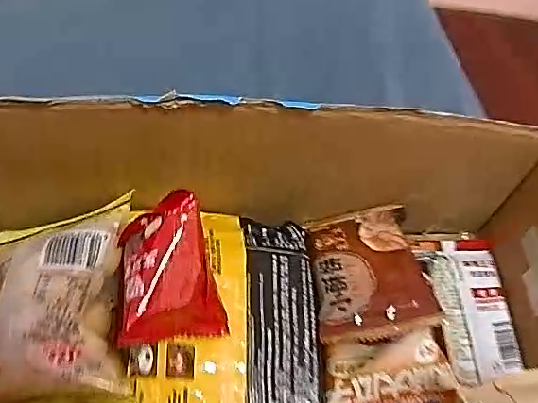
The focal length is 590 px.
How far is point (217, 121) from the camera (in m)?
0.25
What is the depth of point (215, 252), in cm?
28.2
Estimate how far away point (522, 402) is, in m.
0.23
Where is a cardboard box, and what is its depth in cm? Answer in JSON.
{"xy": [397, 143], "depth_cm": 27.5}
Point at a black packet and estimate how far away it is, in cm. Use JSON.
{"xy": [279, 332], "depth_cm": 27.3}
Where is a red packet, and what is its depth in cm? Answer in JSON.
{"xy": [165, 280], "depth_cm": 24.0}
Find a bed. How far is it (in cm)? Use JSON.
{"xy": [151, 2], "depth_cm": 92.0}
